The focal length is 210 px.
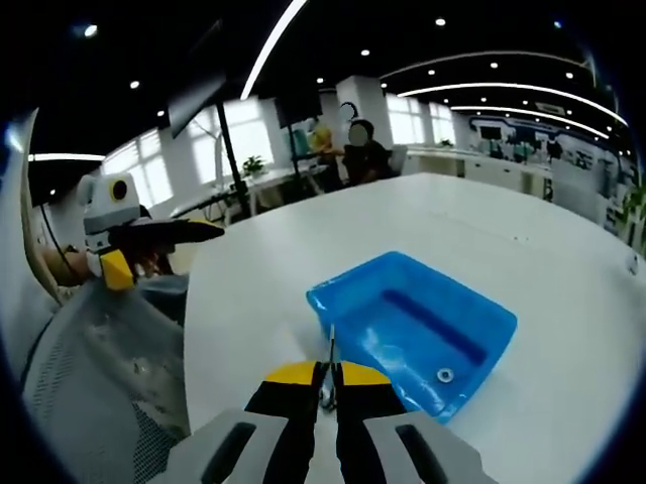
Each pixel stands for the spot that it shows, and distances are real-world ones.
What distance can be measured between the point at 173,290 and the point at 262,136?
406.1 cm

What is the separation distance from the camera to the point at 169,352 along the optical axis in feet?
0.686

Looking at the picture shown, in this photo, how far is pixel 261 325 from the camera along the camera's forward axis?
0.815ft

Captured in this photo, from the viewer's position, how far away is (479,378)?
9.4cm

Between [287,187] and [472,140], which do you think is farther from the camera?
[472,140]

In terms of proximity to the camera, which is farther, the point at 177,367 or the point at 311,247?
the point at 311,247

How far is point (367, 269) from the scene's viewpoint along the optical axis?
236 millimetres

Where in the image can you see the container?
(415, 322)

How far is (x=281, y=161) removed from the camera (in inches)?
158.65

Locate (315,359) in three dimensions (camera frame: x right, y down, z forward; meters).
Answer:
(-0.011, 0.100, 0.195)

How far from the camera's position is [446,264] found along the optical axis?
11.55 inches

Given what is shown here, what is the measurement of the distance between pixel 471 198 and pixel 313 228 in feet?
1.729

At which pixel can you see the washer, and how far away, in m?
[445, 375], 0.145 m

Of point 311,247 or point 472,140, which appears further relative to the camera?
point 472,140

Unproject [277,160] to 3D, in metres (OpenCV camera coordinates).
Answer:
(-1.014, -2.014, 3.988)

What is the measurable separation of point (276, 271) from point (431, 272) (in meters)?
0.251

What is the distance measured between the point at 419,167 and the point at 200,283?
3050mm

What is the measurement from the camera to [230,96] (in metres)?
3.045

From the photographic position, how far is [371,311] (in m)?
0.238
